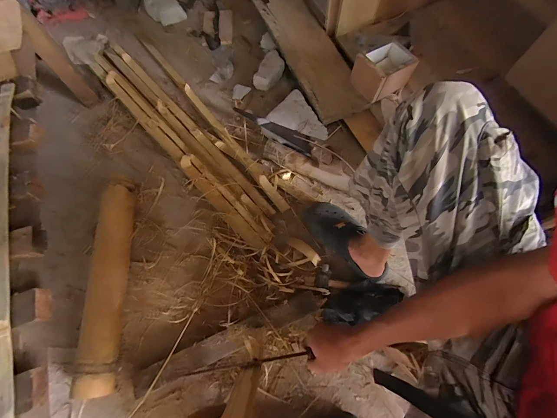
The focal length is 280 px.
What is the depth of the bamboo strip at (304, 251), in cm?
79.9
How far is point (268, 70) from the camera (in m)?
1.01
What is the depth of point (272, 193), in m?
0.88
